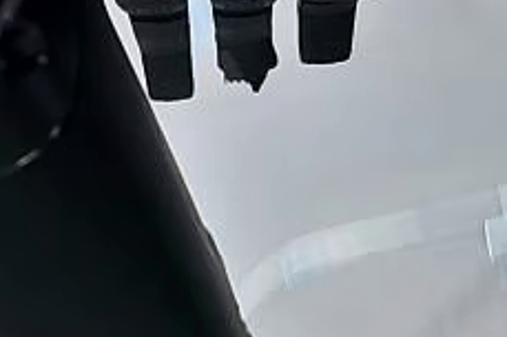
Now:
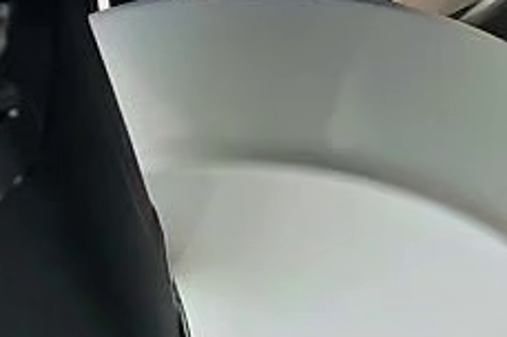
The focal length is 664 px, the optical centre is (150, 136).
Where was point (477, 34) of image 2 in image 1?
moved
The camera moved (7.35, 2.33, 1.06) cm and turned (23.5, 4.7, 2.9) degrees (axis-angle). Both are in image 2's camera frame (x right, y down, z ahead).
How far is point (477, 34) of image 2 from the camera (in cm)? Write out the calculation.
Match in image 1: it moved, so can't triangulate
Depth ≈ 13.0 cm
